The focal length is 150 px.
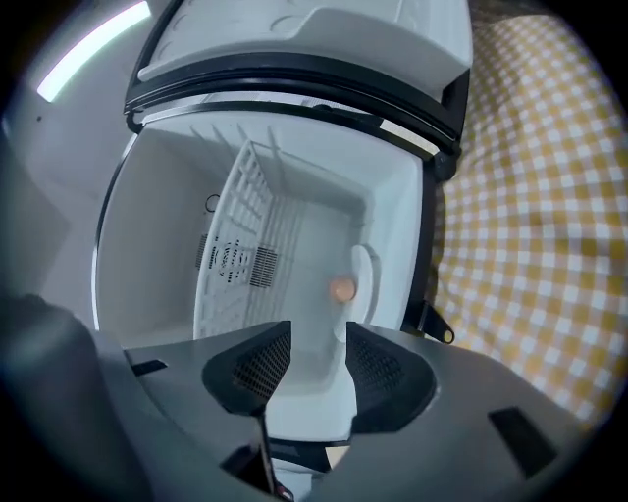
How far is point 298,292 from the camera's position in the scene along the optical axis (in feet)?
1.065

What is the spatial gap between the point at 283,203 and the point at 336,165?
0.174 m

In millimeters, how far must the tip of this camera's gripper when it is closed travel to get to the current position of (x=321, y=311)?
234

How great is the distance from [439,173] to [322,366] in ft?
1.299

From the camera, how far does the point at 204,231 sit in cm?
31.2

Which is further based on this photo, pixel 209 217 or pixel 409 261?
pixel 209 217

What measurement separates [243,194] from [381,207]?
20.6 cm

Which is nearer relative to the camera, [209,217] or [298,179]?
[298,179]

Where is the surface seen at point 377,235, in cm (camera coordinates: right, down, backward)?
(9.1, -2.2, -20.4)

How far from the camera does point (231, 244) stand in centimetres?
20.5

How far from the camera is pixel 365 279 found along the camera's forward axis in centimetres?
18.9

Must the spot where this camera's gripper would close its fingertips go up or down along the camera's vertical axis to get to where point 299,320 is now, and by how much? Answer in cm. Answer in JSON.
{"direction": "down", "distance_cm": 10.6}

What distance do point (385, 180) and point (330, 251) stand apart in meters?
0.186

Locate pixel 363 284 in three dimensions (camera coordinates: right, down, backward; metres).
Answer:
(0.066, 0.045, -0.191)

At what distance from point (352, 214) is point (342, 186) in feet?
0.310

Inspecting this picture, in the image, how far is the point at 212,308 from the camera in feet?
0.579

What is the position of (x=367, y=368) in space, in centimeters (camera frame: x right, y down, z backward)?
(3.1, 6.9, -7.1)

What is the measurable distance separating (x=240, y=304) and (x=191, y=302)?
148 mm

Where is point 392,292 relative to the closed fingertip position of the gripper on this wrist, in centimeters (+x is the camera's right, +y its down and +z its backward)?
(9.2, -0.8, -3.9)

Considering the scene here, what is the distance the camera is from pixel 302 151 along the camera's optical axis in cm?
17.4

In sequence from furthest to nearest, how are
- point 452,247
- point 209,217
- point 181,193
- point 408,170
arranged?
point 209,217, point 181,193, point 408,170, point 452,247

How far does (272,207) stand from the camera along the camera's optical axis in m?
0.328

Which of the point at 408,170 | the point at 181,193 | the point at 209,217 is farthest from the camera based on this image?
the point at 209,217

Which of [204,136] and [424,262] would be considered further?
[204,136]

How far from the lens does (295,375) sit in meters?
0.264

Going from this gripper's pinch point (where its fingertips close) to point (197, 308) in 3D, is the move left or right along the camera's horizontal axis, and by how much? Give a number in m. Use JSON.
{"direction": "left", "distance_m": 0.133}

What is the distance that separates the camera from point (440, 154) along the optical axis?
128mm
